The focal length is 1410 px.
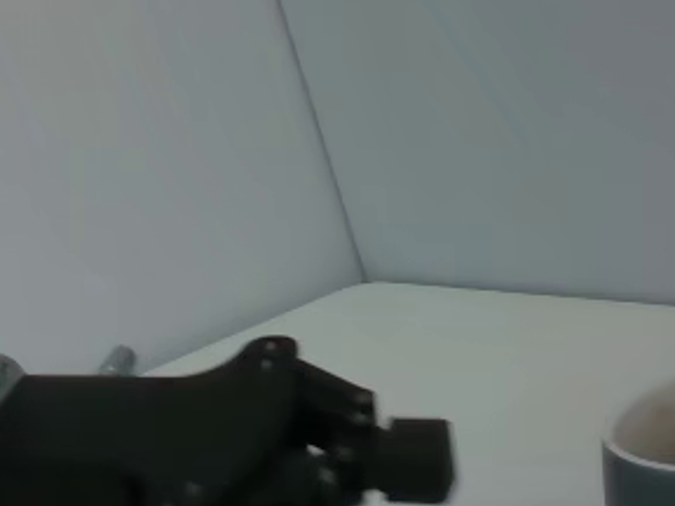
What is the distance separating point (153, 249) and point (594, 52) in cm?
33.2

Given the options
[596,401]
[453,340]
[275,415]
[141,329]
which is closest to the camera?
[275,415]

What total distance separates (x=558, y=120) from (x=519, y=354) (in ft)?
0.418

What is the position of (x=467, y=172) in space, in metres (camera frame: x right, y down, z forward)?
(0.076, -0.048, 0.837)

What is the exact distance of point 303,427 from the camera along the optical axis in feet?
1.361

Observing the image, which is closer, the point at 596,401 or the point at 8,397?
the point at 8,397

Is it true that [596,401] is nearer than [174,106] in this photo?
Yes

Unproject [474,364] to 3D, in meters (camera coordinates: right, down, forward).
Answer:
(0.070, 0.057, 0.732)

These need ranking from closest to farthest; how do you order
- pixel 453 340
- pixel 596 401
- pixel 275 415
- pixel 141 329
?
1. pixel 275 415
2. pixel 596 401
3. pixel 453 340
4. pixel 141 329

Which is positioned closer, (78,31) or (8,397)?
(8,397)

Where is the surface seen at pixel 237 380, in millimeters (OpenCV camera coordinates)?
(-29, 37, 410)

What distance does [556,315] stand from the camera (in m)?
0.775

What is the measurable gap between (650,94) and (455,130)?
163 mm

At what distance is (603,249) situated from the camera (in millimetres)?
761

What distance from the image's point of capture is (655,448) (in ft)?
1.199

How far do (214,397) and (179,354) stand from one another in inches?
20.62

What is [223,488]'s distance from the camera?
39.0 centimetres

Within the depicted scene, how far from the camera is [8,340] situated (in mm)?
870

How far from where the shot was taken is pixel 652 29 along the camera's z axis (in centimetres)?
67.5

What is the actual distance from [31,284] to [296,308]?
18.8 centimetres

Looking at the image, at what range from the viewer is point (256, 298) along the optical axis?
95.4cm

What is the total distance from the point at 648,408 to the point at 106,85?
1.932 feet

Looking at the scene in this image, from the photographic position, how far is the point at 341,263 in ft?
3.230
